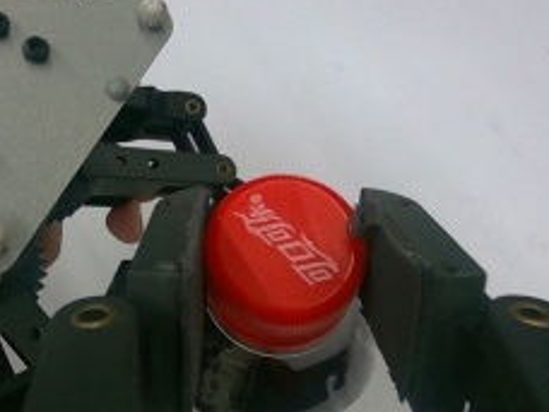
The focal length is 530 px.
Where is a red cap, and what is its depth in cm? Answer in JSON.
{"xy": [282, 251], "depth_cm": 9.3}
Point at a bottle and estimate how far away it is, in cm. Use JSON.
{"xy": [285, 367], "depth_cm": 12.4}
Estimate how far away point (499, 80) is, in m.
0.34
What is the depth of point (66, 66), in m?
0.09
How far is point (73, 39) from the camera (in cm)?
9.4
